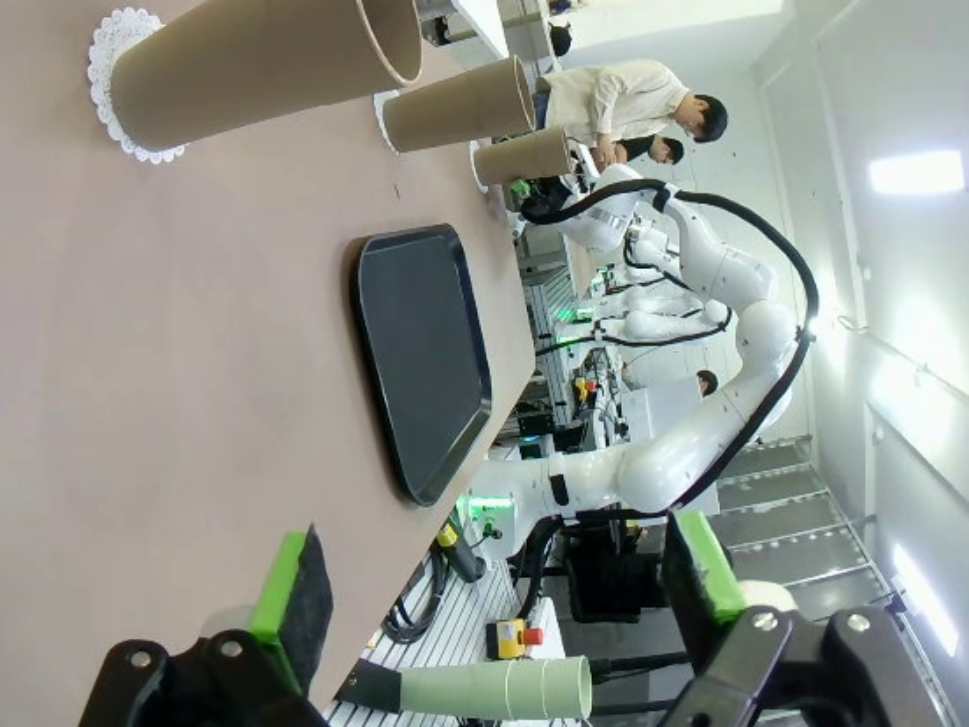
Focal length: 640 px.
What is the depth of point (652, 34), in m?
3.655
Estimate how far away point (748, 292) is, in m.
1.122
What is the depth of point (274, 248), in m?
0.437
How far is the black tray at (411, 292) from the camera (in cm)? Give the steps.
True span ≈ 27.5 cm
Edge pixels: (398, 233), (451, 476)
Span in pixels = √((451 - 398)² + (476 - 233)²) = 249 px
Depth = focal length × true span / span in pixels = 640 × 27.5 / 249 = 70.7 cm
